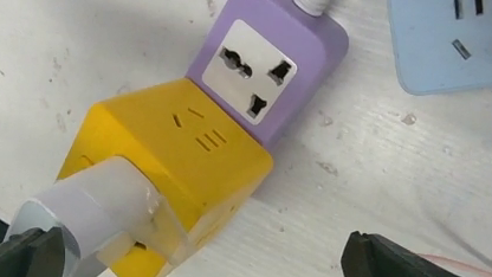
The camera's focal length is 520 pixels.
- If someone blew on the blue power strip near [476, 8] from the side facing away from the middle of the photo, which way would it drift in the image, right or left?
- Left.
- From the camera's view, would pushing the plug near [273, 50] on its left side make it slide toward the blue power strip?
- Yes.
- Is there more horizontal room between the yellow adapter and the left edge of the photo than between it and the right edge?
- No.
- Excluding the object nearer the left edge of the view, which one remains, the yellow adapter or the plug?
- The plug.
- If you crop this photo from the top edge downward, is the yellow adapter the last of the two to be cut away, compared with the blue power strip?
- Yes.
